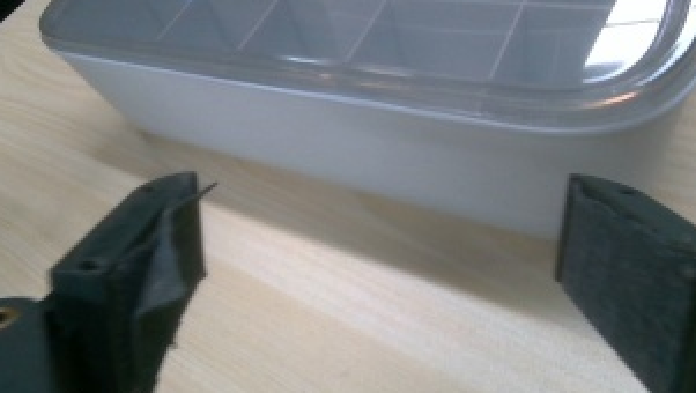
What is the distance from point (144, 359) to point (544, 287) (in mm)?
170

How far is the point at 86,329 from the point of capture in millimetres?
66

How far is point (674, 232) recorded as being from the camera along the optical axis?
0.252ft

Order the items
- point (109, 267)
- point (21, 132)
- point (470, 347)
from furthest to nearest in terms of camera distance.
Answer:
point (21, 132) > point (470, 347) > point (109, 267)

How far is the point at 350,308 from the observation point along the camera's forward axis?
223 millimetres

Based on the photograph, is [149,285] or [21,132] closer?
[149,285]

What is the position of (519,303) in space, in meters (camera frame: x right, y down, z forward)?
(0.068, 0.042, 0.204)

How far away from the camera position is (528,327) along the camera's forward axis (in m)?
0.198

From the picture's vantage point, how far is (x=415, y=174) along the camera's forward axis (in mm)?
211

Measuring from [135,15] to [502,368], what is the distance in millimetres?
252

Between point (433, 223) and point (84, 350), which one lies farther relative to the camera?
point (433, 223)

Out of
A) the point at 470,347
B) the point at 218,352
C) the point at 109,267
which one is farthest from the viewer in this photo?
the point at 218,352

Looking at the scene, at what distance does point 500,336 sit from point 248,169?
0.157 m

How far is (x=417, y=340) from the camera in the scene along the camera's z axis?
0.682ft

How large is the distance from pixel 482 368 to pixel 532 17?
0.139m

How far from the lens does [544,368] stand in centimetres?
19.0

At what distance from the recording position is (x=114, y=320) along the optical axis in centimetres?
6.6

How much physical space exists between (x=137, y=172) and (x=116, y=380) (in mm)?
262

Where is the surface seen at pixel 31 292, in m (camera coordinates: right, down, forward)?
(-0.180, 0.055, 0.282)

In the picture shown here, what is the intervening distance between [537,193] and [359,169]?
0.080 metres

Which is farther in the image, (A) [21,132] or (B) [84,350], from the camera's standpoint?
(A) [21,132]

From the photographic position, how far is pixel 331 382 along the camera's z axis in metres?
0.209

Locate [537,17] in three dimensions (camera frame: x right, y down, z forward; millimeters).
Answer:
(76, -72, 199)
